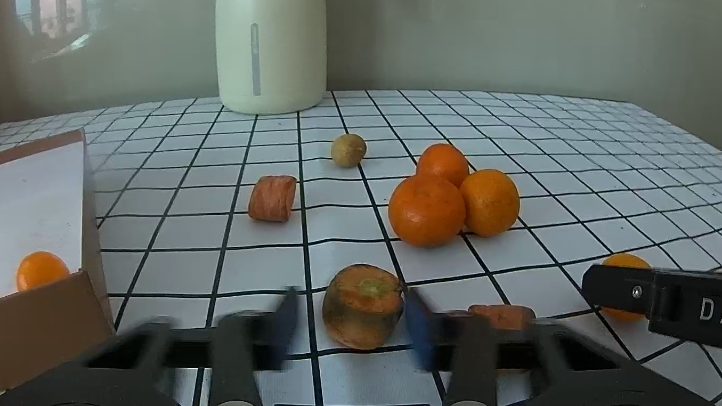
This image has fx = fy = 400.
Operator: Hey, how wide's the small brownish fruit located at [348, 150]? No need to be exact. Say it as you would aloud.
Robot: three centimetres
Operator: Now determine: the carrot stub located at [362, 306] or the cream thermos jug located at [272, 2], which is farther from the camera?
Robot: the cream thermos jug
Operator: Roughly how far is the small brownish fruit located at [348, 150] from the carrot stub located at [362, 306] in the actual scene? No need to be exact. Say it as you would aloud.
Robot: eighteen centimetres
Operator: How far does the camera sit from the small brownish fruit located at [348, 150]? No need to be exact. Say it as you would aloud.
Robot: thirty centimetres
